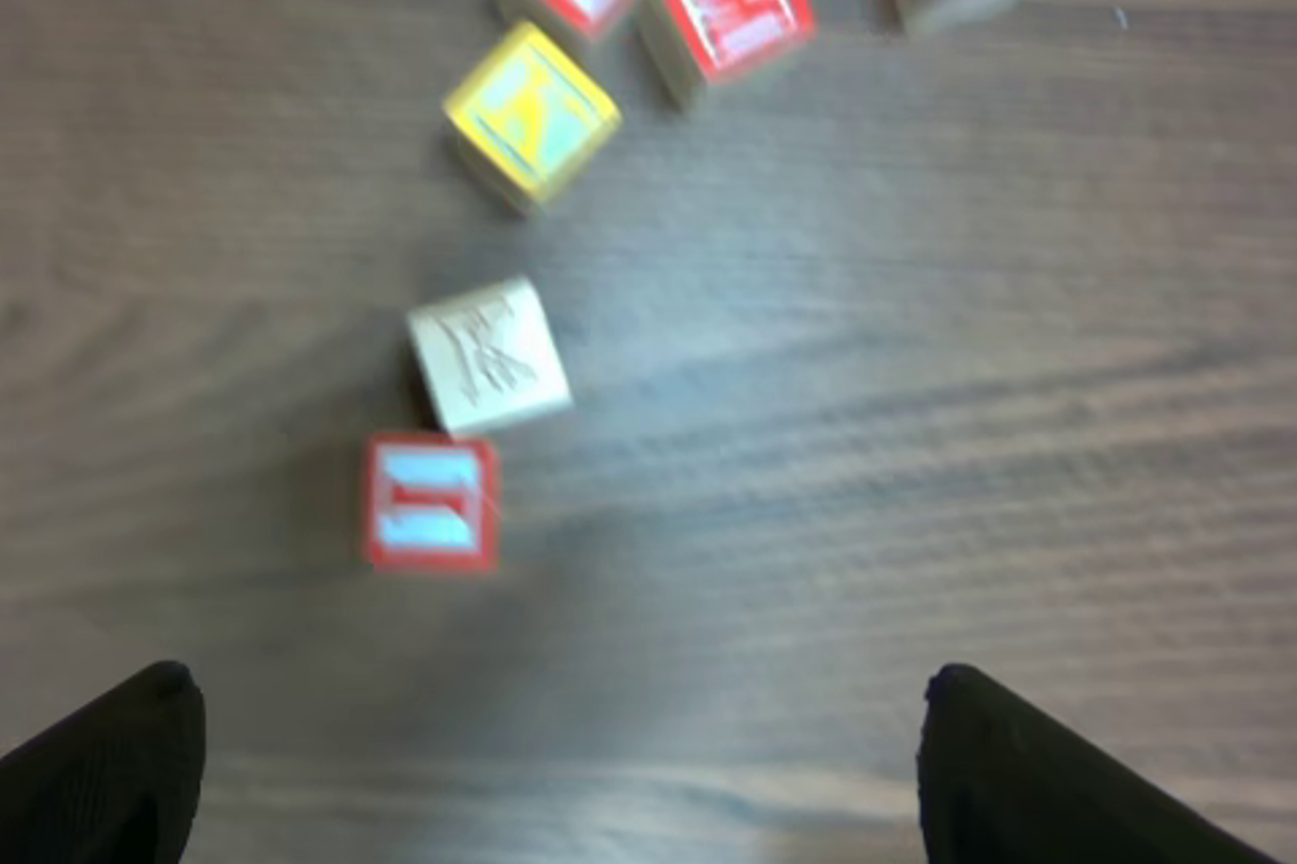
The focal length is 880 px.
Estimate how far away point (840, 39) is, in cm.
23.8
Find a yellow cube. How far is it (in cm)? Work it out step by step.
Location: (532, 115)
Edge pixels: (477, 71), (579, 168)
Size in pixels = √((579 - 477)² + (168 - 71)²) = 141 px
Real size ≈ 3.2 cm
Depth = focal length · real size / size in pixels = 880 · 3.2 / 141 = 20.0 cm
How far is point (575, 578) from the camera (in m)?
0.236
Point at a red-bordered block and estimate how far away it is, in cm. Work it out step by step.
Location: (429, 472)
Edge pixels: (433, 437), (433, 570)
Size in pixels = 570 - 437 = 133 px
Real size ≈ 3.1 cm
Depth = focal length · real size / size in pixels = 880 · 3.1 / 133 = 20.5 cm
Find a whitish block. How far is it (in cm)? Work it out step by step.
Location: (483, 337)
Edge pixels: (468, 295), (510, 424)
Size in pixels = √((510 - 468)² + (424 - 295)²) = 136 px
Real size ≈ 3.2 cm
Depth = focal length · real size / size in pixels = 880 · 3.2 / 136 = 20.7 cm
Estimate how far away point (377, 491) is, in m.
0.203
